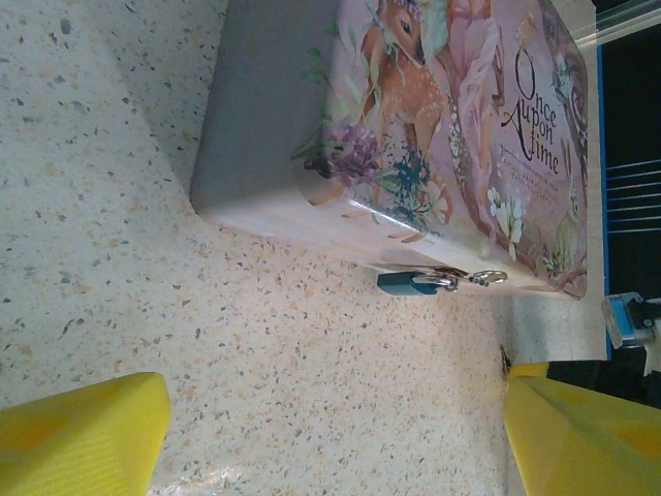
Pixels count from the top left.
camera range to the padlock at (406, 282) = 21 centimeters
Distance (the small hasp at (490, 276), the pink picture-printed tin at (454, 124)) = 7 centimeters
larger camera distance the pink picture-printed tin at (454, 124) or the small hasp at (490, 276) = The small hasp
